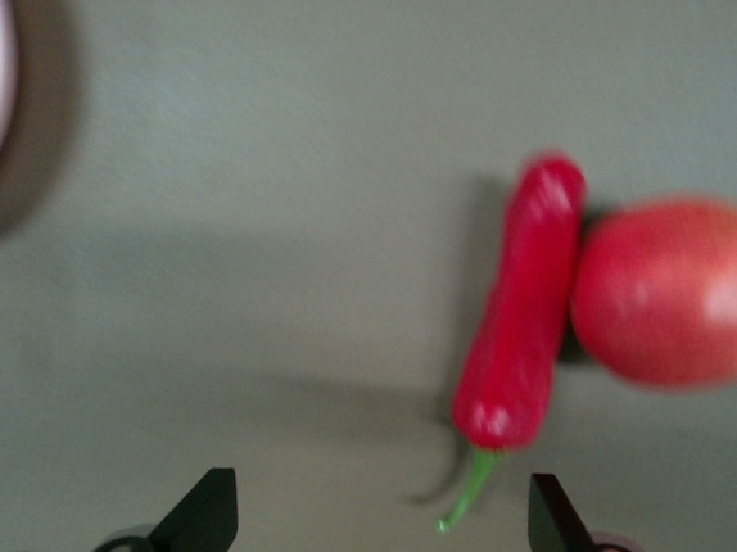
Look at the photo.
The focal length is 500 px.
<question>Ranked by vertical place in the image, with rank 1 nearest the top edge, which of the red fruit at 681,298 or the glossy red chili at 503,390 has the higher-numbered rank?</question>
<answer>The glossy red chili.</answer>
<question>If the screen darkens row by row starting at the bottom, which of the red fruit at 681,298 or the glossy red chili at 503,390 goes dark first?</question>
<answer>The glossy red chili.</answer>
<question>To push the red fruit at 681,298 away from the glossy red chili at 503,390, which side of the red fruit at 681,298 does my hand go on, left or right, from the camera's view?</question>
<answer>Left.</answer>
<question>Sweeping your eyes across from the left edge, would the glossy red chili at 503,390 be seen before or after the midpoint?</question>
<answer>After.</answer>
